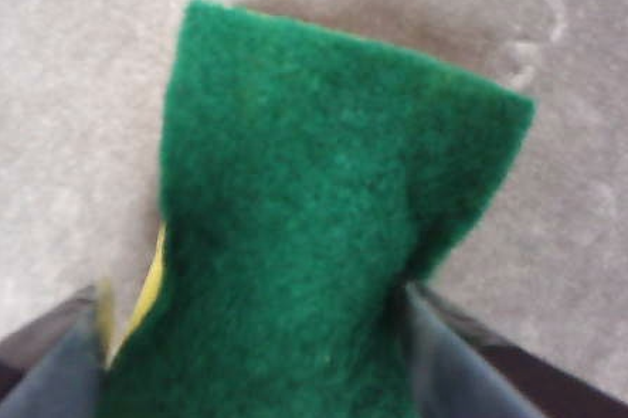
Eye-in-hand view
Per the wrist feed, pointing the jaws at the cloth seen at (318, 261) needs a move up.
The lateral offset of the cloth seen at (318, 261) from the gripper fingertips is 0.4 inches to the right.
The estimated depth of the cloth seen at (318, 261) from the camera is 4.5 inches.
